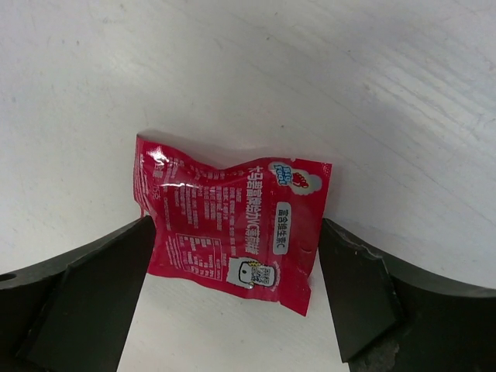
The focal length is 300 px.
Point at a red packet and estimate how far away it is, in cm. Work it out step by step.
Pixel: (232, 225)
Opposite edges: (141, 208), (319, 240)
Apparent size = √((319 - 141)² + (240 - 208)²) = 181 px
True size ≈ 8.8 cm
Distance = focal length · true size / apparent size = 300 · 8.8 / 181 = 14.6 cm
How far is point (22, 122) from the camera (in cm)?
17.5
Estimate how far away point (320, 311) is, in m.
0.17
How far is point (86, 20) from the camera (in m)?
0.14
